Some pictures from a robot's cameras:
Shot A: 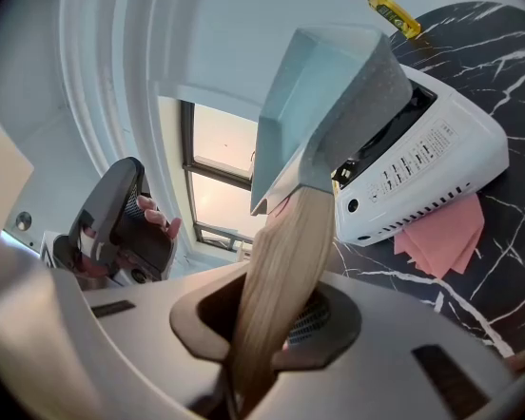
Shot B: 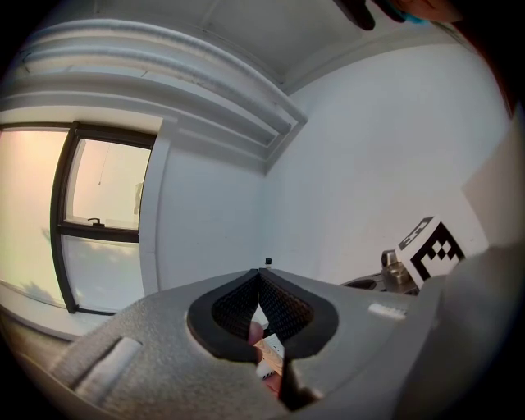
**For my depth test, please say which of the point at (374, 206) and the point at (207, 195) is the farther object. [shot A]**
point at (207, 195)

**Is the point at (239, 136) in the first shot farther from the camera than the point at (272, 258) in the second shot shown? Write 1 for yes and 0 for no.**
1

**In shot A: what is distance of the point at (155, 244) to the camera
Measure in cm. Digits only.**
15

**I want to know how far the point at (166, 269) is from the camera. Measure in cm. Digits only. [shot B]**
72

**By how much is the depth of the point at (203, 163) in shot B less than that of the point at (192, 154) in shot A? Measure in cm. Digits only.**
60

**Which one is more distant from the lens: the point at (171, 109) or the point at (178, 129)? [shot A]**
point at (178, 129)

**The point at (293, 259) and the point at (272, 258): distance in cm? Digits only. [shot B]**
23

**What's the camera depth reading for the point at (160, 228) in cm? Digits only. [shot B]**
71

